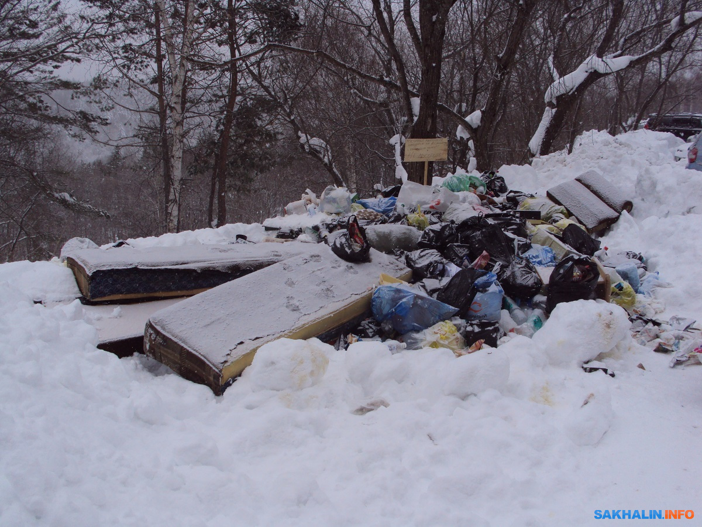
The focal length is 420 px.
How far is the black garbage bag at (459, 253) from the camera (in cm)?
410.5
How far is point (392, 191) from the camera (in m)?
6.97
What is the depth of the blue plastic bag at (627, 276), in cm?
399.0
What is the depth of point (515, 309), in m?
3.45
